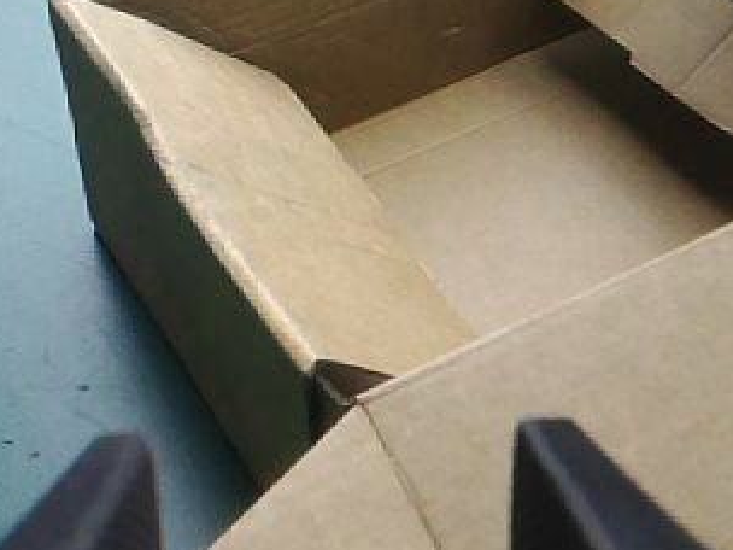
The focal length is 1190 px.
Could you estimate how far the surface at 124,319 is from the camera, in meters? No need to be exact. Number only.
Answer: 0.42
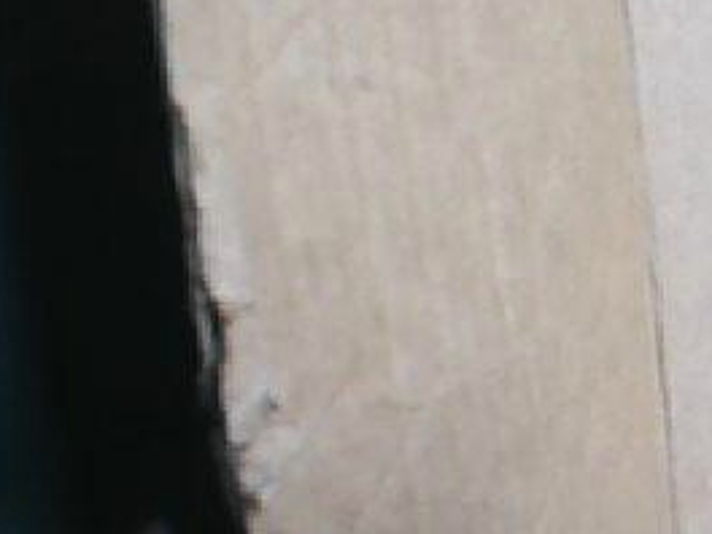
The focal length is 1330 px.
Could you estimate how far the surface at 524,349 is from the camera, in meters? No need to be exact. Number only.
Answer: 0.16
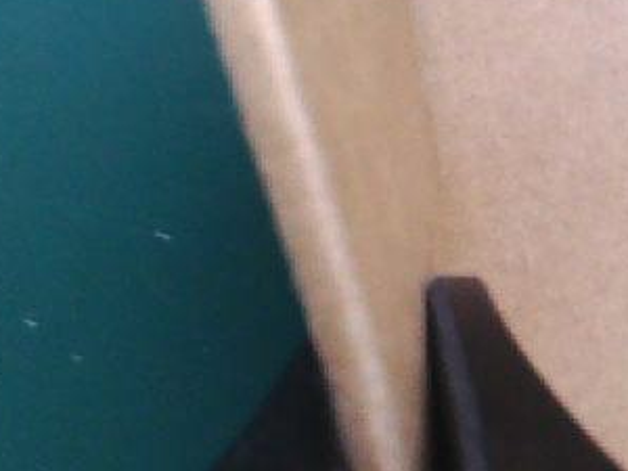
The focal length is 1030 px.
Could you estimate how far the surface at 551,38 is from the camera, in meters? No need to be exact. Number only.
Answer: 0.15
